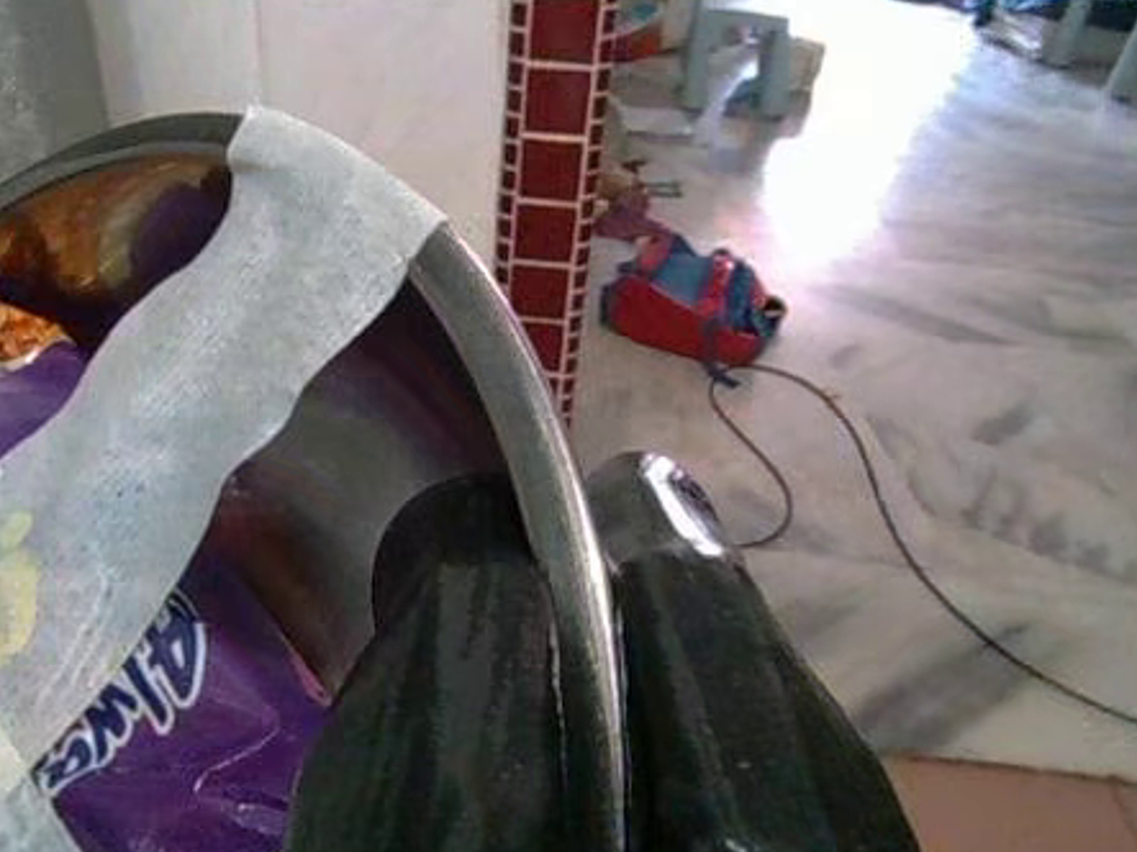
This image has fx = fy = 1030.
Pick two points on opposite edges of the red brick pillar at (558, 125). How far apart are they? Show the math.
Real size ≈ 7.1 cm
Opposite edges: (505, 119), (602, 131)
Apparent size = √((602 - 505)² + (131 - 119)²) = 98 px
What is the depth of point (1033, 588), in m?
1.194
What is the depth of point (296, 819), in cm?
6.3
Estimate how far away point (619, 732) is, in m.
0.069
